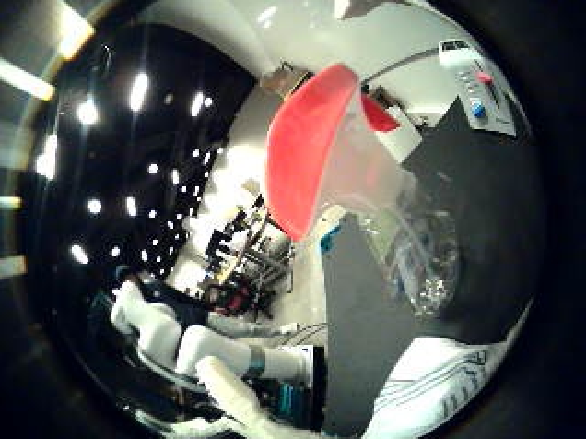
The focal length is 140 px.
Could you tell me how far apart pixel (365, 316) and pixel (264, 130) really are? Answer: 572 centimeters
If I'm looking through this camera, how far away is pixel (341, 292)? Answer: 29 centimeters
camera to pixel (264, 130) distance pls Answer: 456 centimeters
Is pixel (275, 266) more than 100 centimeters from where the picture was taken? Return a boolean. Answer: true
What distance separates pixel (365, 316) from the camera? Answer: 21 centimeters
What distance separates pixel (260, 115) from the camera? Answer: 439 centimeters
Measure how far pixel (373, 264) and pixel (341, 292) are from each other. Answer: 9 centimeters
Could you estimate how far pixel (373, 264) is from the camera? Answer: 26 centimeters
